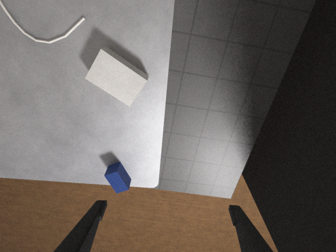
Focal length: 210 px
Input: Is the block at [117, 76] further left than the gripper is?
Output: yes
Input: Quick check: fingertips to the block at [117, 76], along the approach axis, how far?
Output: 19.8 cm
